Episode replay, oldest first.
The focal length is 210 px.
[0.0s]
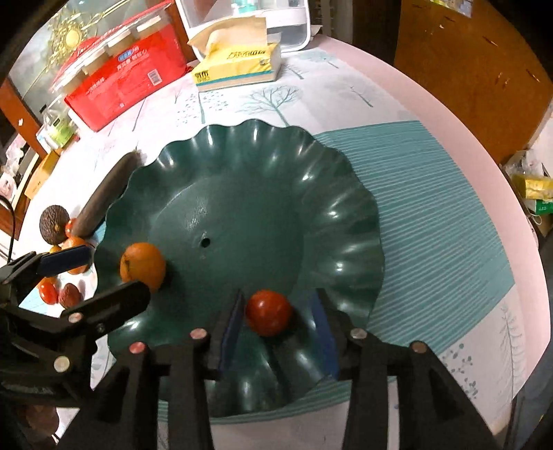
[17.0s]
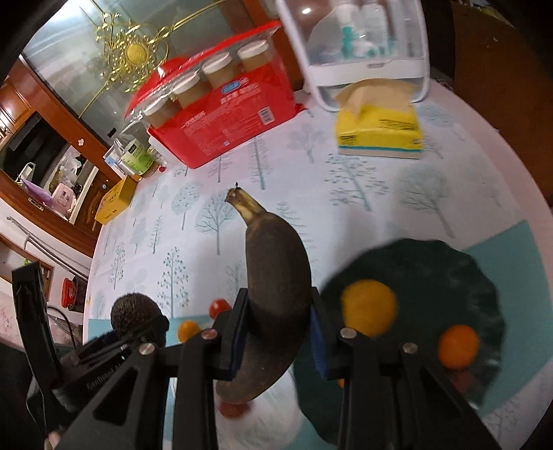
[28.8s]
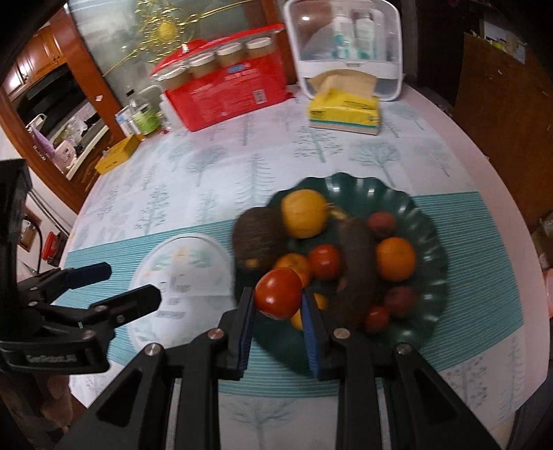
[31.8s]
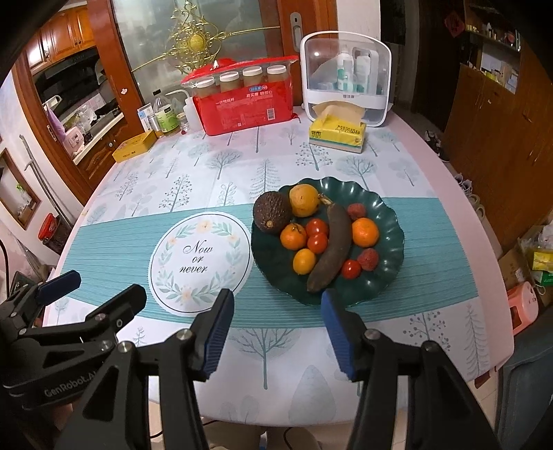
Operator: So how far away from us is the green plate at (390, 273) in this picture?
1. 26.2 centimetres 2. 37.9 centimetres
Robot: 1
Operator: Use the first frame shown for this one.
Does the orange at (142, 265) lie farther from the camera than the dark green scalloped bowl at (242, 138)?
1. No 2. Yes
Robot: 1
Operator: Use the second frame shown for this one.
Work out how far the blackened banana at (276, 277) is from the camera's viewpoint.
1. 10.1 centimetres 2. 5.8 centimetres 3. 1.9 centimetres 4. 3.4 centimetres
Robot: 1
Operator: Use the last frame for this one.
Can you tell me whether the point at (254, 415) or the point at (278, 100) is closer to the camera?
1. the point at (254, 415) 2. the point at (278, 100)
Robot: 1
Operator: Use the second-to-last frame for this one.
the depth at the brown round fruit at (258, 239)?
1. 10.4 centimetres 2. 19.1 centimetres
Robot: 2
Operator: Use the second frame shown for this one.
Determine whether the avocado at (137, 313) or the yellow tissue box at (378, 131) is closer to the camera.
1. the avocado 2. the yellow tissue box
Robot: 1
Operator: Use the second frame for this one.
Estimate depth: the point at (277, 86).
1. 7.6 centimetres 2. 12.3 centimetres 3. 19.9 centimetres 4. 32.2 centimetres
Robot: 4
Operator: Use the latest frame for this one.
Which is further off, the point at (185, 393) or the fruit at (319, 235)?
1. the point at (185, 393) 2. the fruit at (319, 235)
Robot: 2
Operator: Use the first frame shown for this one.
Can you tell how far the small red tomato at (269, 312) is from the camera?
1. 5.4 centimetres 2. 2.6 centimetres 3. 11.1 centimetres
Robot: 3
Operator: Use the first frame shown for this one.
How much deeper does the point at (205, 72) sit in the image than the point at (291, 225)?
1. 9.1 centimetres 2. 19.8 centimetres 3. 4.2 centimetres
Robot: 1
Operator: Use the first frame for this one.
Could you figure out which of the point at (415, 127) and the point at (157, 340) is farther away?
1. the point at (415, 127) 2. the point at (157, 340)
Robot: 1
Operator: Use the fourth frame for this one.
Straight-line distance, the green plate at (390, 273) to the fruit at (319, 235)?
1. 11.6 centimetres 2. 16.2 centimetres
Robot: 1
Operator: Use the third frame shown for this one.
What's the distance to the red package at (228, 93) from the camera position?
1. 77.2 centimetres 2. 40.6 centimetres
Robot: 2
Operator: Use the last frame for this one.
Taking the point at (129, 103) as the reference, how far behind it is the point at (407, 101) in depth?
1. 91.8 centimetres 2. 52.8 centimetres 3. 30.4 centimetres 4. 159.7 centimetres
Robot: 4
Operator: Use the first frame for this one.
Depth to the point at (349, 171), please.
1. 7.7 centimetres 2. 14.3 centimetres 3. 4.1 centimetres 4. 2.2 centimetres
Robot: 2
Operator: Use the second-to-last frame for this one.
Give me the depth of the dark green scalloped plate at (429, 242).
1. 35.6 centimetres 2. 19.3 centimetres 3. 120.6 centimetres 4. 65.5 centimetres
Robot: 2
